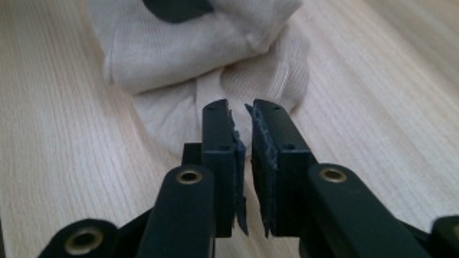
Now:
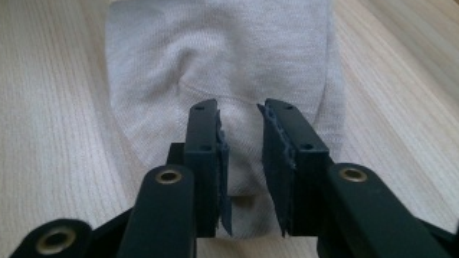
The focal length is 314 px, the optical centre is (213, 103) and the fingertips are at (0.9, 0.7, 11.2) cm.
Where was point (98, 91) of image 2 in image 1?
[95, 83]
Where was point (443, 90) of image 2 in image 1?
[424, 58]
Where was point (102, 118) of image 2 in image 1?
[100, 107]
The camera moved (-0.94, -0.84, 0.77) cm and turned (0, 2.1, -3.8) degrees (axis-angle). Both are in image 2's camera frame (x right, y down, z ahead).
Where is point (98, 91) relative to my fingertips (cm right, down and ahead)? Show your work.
Same point in image 1: (95, 83)
Lens distortion: small, but the shift is too small to rely on once the turn is undone
Depth ~ 13.9 cm
Right of the camera = (x - centre x) * depth / focal length = (98 - 213) * 13.9 / 314 = -5.1 cm
Down from the camera = (y - centre y) * depth / focal length = (91 - 103) * 13.9 / 314 = -0.5 cm
From the fingertips = (right, down, depth) - fingertips = (-5.1, -0.5, 13.9) - (0.9, 0.7, 11.2) = (-6.0, -1.2, 2.7) cm
Would closing now pinch that exact spot? no
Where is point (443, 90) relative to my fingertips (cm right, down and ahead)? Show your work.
Same point in image 1: (424, 58)
Lens distortion: small
Corrected for the turn = (424, 58) rotated by (0, -2.1, 3.8) degrees = (410, 72)
Shift in x = 410 - 443 = -33 px
Pixels from centre = 410 - 213 = 197 px
Depth = (focal length * move right - pixels from centre * move ahead) / shift = (314 * (-0.94) - 197 * 0.77) / (-33) = (-295.16 - 151.69) / (-33) = -446.85 / (-33) = 13.5 cm
Right of the camera = (x - centre x) * depth / focal length = (443 - 213) * 13.5 / 314 = 9.9 cm
Down from the camera = (y - centre y) * depth / focal length = (90 - 103) * 13.5 / 314 = -0.6 cm
From the fingertips = (right, down, depth) - fingertips = (9.9, -0.6, 13.5) - (0.9, 0.7, 11.2) = (9.0, -1.3, 2.3) cm
Would closing now pinch that exact spot? no
